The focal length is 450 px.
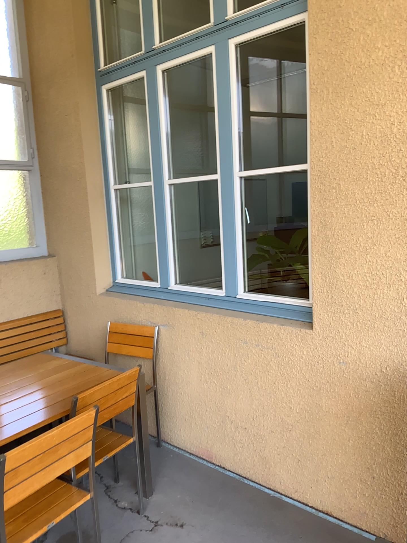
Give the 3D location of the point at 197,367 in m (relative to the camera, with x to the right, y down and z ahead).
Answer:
(-0.03, 0.65, 2.90)

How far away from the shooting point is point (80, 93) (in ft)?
11.1

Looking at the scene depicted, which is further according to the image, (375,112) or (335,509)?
(335,509)

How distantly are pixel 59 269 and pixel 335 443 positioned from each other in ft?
8.68

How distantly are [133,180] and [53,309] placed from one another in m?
1.32

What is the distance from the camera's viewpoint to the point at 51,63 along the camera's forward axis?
357cm

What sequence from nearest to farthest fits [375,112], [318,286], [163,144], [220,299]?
[375,112] → [318,286] → [220,299] → [163,144]

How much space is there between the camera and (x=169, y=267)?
3.22 m

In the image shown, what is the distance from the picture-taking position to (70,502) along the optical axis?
1.85 m

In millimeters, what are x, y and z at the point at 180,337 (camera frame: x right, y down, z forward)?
(-148, 472, 2979)

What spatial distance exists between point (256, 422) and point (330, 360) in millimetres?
666

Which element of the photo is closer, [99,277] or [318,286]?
[318,286]

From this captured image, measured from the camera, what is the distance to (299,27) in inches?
94.5

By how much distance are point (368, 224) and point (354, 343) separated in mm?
569

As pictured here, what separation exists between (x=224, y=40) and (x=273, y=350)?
1774 millimetres

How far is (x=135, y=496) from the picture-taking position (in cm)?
257

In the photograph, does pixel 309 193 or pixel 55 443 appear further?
pixel 309 193

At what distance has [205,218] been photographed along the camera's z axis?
15.1 ft

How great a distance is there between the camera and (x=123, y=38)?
3297 mm

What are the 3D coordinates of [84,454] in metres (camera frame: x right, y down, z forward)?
(-0.49, 0.78, 1.88)

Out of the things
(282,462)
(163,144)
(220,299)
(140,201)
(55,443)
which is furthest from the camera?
(140,201)

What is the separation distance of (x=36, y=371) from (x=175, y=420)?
102cm

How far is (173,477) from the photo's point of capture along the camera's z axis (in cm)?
277
